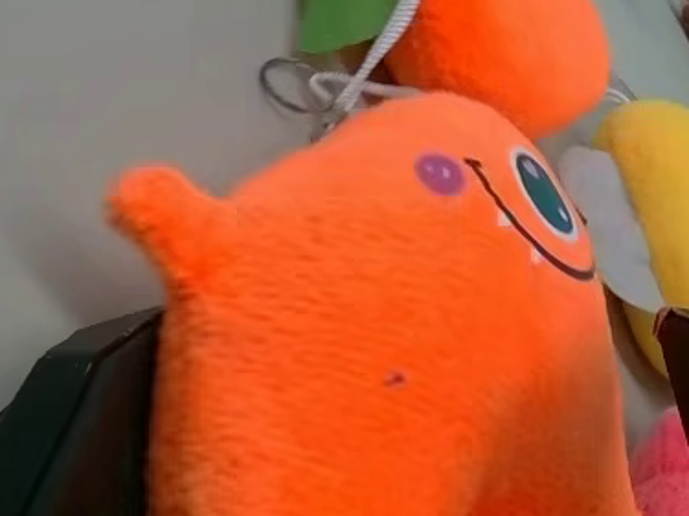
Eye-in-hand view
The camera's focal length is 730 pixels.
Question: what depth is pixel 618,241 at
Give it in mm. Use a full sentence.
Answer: Pixel 618,241 lies at roughly 221 mm from the camera.

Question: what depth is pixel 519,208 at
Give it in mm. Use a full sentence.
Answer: Pixel 519,208 lies at roughly 112 mm from the camera.

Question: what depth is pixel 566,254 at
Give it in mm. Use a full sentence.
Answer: Pixel 566,254 lies at roughly 114 mm from the camera.

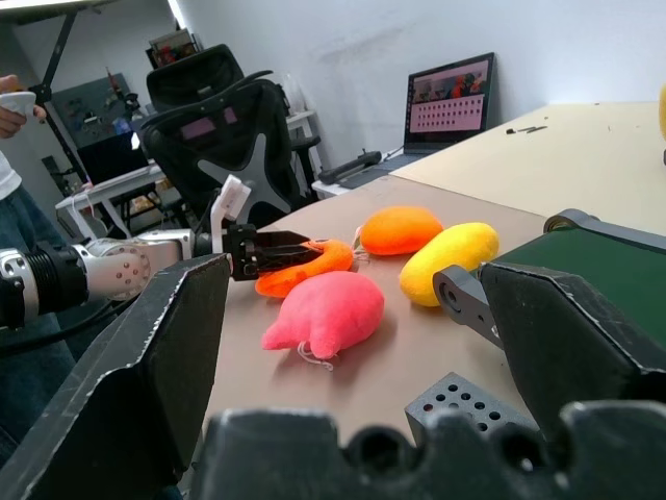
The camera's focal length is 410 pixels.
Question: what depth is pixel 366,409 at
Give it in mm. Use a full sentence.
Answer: Pixel 366,409 lies at roughly 276 mm from the camera.

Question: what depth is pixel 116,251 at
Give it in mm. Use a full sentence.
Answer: Pixel 116,251 lies at roughly 400 mm from the camera.

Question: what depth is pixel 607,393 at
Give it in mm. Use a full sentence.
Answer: Pixel 607,393 lies at roughly 61 mm from the camera.

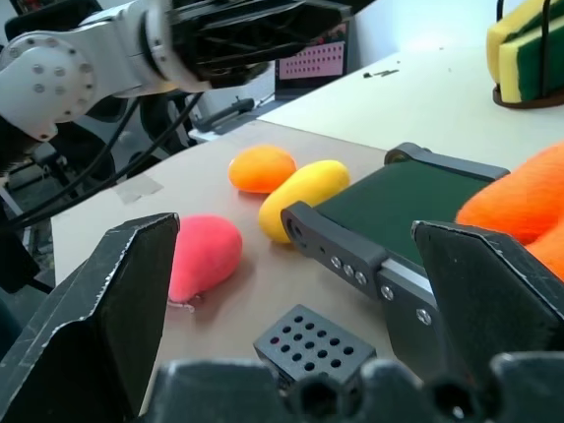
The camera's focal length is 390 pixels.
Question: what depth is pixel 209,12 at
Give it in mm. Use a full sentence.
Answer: Pixel 209,12 lies at roughly 196 mm from the camera.

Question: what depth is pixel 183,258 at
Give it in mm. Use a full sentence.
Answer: Pixel 183,258 lies at roughly 293 mm from the camera.

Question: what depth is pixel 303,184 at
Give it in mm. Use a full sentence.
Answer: Pixel 303,184 lies at roughly 346 mm from the camera.

